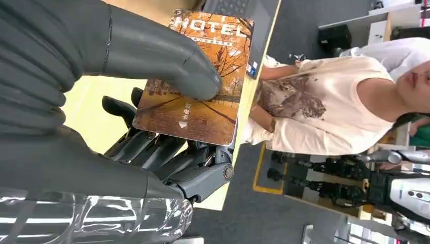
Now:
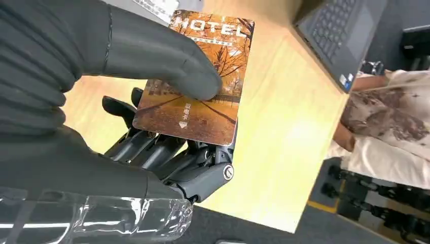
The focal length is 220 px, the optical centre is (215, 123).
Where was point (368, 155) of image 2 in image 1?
[286, 134]
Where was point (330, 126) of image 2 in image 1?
[244, 110]
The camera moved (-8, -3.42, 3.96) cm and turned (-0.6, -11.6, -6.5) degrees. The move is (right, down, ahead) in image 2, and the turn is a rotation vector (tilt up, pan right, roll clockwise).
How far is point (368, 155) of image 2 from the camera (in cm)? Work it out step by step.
Same point in image 1: (286, 134)
Lens distortion: small
Corrected for the turn = (286, 134) rotated by (0.6, 11.6, 6.5) degrees = (337, 144)
Shift in x = 337 - 368 = -31 px
Pixels from centre = 337 - 215 = 122 px
Depth = (focal length · move right - pixels from centre · move ahead) / shift = (220 · (-8) - 122 · 3.96) / (-31) = (-1760 - 483.12) / (-31) = -2243.12 / (-31) = 72.4 cm
